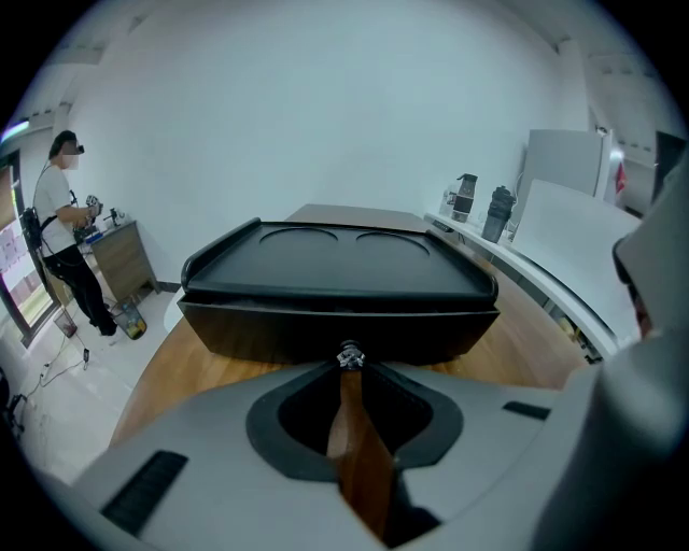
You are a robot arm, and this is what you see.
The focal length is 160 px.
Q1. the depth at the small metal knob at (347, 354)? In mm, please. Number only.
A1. 103

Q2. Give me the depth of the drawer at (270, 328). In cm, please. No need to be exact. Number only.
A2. 10

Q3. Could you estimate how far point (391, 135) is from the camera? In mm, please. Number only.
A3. 628

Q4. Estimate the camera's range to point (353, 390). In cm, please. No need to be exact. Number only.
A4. 12

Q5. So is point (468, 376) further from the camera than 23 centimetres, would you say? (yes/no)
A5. No

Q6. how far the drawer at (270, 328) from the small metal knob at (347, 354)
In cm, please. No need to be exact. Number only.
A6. 5

